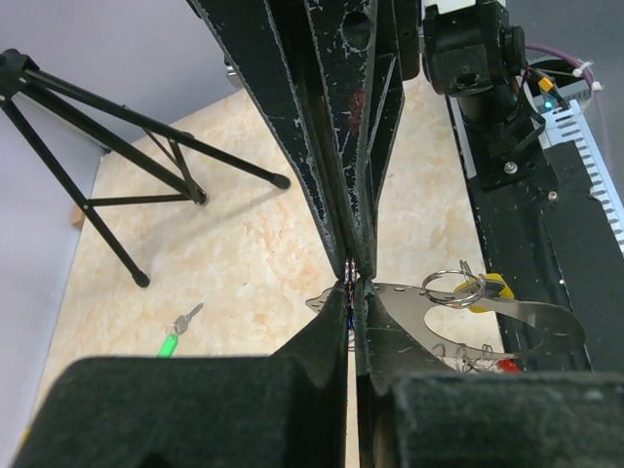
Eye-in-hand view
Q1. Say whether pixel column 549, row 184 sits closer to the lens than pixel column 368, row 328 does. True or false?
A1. false

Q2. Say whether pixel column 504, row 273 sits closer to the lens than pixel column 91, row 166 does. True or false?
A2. true

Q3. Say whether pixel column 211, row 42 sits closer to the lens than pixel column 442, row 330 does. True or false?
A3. false

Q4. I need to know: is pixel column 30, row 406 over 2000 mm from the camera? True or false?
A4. false

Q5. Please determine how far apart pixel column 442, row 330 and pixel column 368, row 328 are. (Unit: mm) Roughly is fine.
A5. 334

